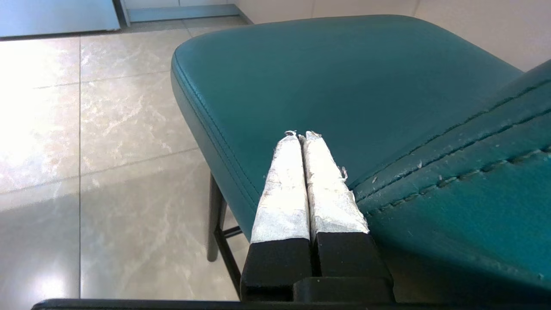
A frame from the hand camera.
Given pixel x=152, y=29 and pixel x=86, y=52, return the one closer to the camera.
Pixel x=86, y=52
Do you think pixel x=434, y=54 or pixel x=101, y=76 is closer to the camera?
Pixel x=434, y=54
I'm trying to tell which is farther from the camera, pixel x=54, y=61 or pixel x=116, y=274.
Pixel x=54, y=61
How far away does pixel x=485, y=67 sit from the point where this was shot?
Approx. 1.3 feet
How distant is pixel x=485, y=67 from pixel x=101, y=76?
Approx. 4.9 feet
